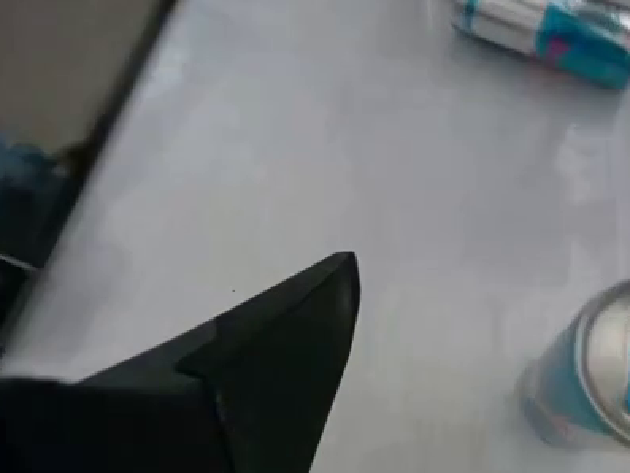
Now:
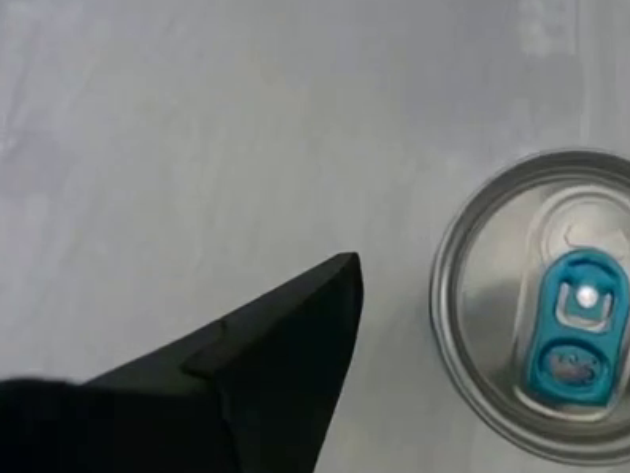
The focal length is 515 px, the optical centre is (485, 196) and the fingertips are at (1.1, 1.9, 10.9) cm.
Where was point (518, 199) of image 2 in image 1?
[613, 305]
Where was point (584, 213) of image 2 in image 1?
out of view
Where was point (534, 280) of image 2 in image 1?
[628, 350]
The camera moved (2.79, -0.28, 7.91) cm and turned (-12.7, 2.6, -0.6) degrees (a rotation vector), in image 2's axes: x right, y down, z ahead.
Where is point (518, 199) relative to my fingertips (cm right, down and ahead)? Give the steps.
Match in image 1: (613, 305)
Lens distortion: small
Without the rotation = (613, 305) rotated by (12.7, -2.6, 0.6) degrees = (585, 190)
Shift in x = 585 − 518 = 67 px
Pixels from centre = 585 − 485 = 100 px
Depth = (focal length × move right − pixels from centre × move ahead) / shift = (515 × 2.79 − 100 × 7.91) / 67 = (1436.85 − 791) / 67 = 645.85 / 67 = 9.6 cm
Right of the camera = (x − centre x) × depth / focal length = (518 − 485) × 9.6 / 515 = 0.6 cm
Down from the camera = (y − centre y) × depth / focal length = (199 − 196) × 9.6 / 515 = 0.1 cm
From the fingertips = (right, down, depth) − fingertips = (0.6, 0.1, 9.6) − (1.1, 1.9, 10.9) = (-0.5, -1.8, -1.3) cm
If I closed now, would that point be between the fingertips? no
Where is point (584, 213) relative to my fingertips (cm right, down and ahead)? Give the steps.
Match in image 1: out of view, so can't triangulate
Depth by eye ≈ 9.2 cm
Right of the camera = (x − centre x) × depth / focal length = (584 − 485) × 9.2 / 515 = 1.8 cm
Down from the camera = (y − centre y) × depth / focal length = (213 − 196) × 9.2 / 515 = 0.3 cm
From the fingertips = (right, down, depth) − fingertips = (1.8, 0.3, 9.2) − (1.1, 1.9, 10.9) = (0.7, -1.6, -1.7) cm
If I closed now, would that point be between the fingertips? no
